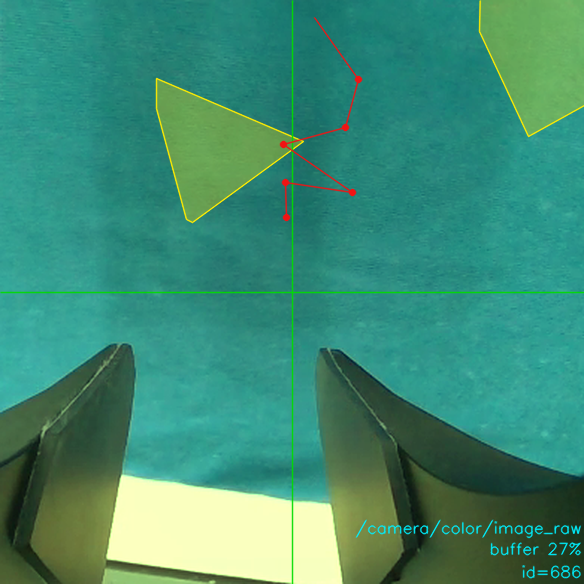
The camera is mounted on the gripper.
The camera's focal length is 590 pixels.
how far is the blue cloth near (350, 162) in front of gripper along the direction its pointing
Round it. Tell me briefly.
The axial distance from the jaws to the blue cloth near (350, 162) is 4 cm.
